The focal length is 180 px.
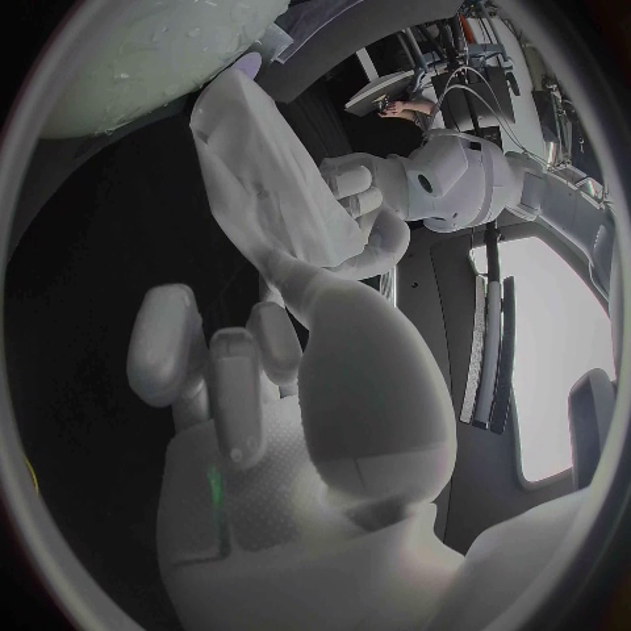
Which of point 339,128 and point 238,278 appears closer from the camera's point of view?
point 238,278

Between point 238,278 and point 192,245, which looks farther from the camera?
point 238,278

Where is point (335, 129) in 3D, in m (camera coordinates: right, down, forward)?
(0.297, -1.736, 1.629)

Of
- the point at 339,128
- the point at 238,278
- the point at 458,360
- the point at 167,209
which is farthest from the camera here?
the point at 339,128

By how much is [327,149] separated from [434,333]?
1702mm

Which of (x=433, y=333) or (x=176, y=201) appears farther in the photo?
(x=433, y=333)

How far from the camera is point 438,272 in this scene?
5.715 feet

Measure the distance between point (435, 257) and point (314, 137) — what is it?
1.806 metres

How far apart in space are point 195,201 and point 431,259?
95.51 inches

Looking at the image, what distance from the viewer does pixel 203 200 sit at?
50.0 centimetres

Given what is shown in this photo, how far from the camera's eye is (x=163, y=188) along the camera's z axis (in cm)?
38.1

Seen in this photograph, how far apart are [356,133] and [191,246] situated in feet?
8.074

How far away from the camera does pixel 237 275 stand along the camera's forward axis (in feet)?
2.025

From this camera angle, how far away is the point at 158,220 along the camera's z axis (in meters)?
0.378

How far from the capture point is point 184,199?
0.444 meters

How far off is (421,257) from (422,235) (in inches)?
18.00

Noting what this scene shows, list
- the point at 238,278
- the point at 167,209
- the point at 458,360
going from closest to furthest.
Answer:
the point at 167,209 → the point at 238,278 → the point at 458,360

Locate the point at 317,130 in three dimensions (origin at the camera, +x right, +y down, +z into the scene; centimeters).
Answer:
(6.3, -131.7, 125.8)

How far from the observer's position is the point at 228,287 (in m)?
0.583

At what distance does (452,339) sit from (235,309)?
166.4 cm

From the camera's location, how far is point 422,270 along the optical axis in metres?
1.930

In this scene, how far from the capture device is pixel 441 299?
1.554 metres

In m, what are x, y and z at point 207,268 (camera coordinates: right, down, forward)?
(-0.339, -0.121, 0.517)
